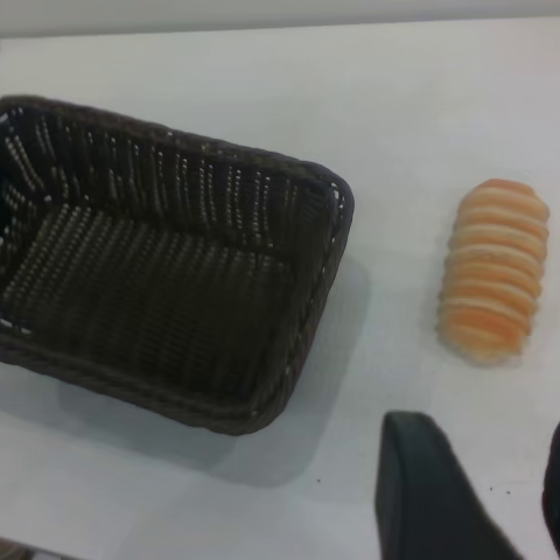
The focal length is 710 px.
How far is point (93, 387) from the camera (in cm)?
45.2
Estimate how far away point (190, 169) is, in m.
0.526
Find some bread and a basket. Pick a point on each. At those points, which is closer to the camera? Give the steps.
Bread: pixel (492, 268), depth ~ 47.8 cm
Basket: pixel (165, 188), depth ~ 55.7 cm
Comparison: 47.8 < 55.7
Closer: bread
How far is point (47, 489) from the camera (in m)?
0.518
